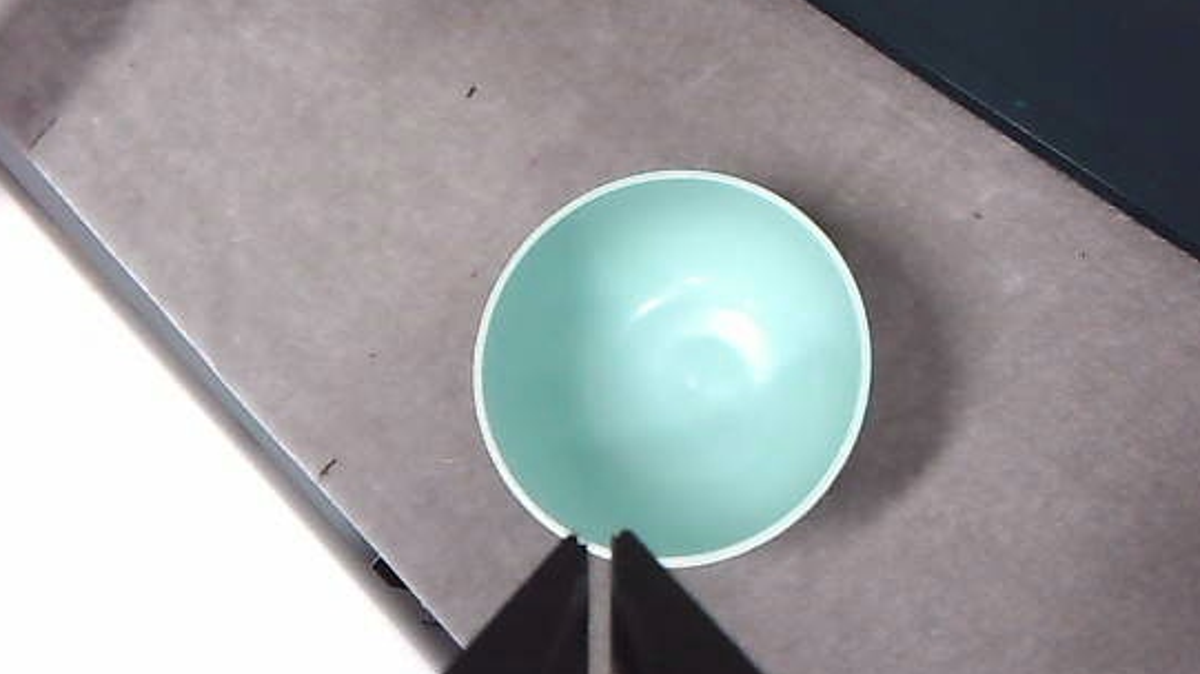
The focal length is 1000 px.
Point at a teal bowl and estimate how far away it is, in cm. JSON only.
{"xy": [673, 358], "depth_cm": 34.5}
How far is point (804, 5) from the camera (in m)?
0.371
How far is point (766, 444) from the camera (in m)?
0.318
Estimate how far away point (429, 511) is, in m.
0.364
